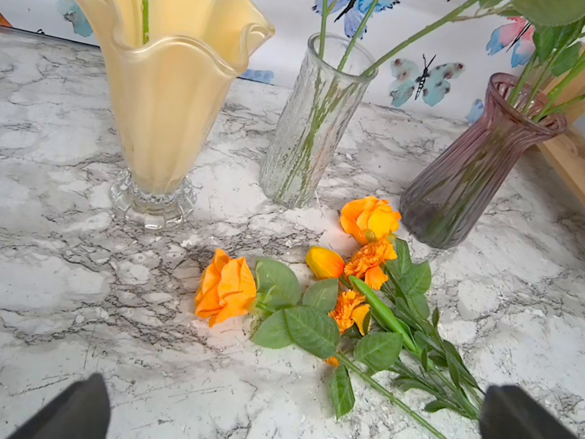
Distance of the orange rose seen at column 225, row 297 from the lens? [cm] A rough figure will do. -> 37 centimetres.
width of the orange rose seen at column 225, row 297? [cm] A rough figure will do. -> 5 centimetres.
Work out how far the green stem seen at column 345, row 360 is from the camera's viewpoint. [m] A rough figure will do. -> 0.39 metres.
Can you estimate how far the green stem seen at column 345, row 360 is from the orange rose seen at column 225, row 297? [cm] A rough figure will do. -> 13 centimetres.
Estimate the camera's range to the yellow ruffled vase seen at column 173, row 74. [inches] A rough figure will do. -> 11 inches.
